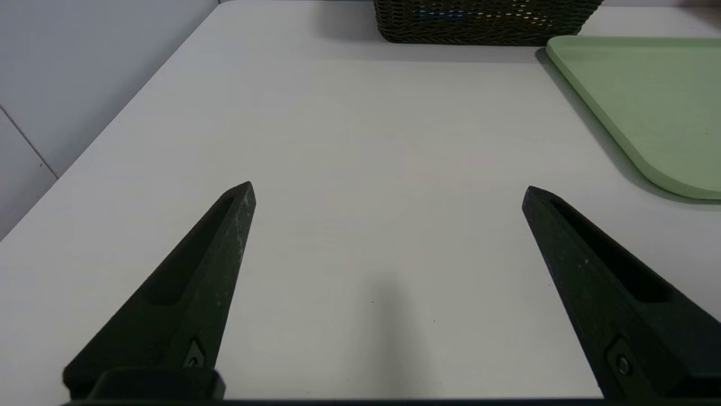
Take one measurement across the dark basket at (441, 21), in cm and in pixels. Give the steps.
Real size ~ 23.4 cm
Edge pixels: (377, 22), (583, 22)
Size in pixels = 583 - 377 = 206 px
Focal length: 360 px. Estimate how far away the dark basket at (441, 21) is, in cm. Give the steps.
Depth = focal length * real size / size in pixels = 360 * 23.4 / 206 = 40.9 cm
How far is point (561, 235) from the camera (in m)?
0.10
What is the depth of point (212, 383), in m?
0.06
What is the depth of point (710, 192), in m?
0.24
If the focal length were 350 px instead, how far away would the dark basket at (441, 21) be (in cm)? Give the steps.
Depth = focal length * real size / size in pixels = 350 * 23.4 / 206 = 39.8 cm
